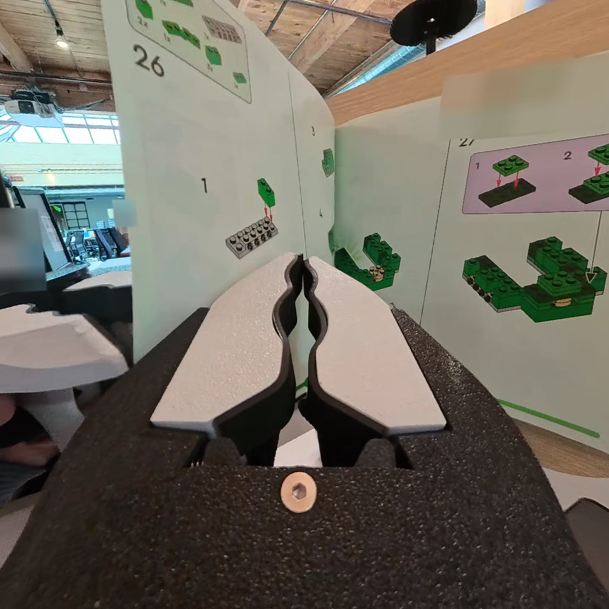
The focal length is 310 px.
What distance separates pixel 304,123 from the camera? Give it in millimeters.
Pixel 304,123 sits 181 mm from the camera.
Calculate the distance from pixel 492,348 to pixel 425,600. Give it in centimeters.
The distance from pixel 492,348 to pixel 425,600 is 14.8 cm.
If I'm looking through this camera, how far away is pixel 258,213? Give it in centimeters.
The distance from the camera to pixel 258,213 is 14.0 cm.
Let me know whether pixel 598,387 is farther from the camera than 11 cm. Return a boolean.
True
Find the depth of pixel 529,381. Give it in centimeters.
From where the picture was taken, pixel 529,381 is about 15.3 cm away.
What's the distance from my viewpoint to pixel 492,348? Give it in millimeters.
The distance between the lens and pixel 492,348 is 164 mm.
